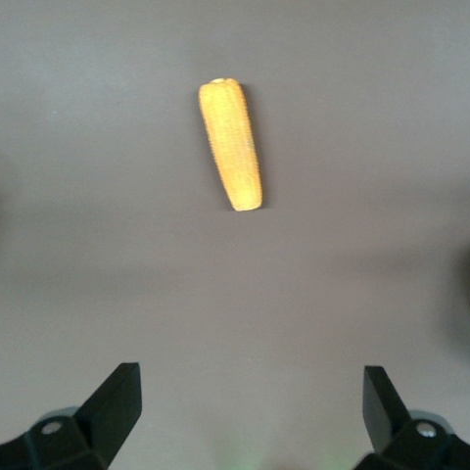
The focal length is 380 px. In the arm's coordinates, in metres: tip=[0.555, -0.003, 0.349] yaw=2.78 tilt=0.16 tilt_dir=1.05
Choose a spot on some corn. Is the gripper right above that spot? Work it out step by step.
Corn: at (222, 100)
Where the gripper would land: (276, 209)
Gap right in the picture ≈ -0.055 m
Gap up in the picture ≈ 0.134 m
Picture right, in the arm's axes = (cos(yaw), sin(yaw)) = (cos(2.78), sin(2.78)) = (-0.935, 0.354)
Picture up, in the arm's axes = (-sin(yaw), cos(yaw)) = (-0.354, -0.935)
Move = gap right × picture right + gap up × picture up = -0.055 × (-0.935, 0.354) + 0.134 × (-0.354, -0.935) = (0.004, -0.145) m
Target = tip + move = (0.555, -0.003) + (0.004, -0.145) = (0.559, -0.148) m
Length of the move = √(0.004² + (-0.145)²) = 0.145 m
Lined up (within 0.02 m)? 0.145 ≥ 0.02, so no
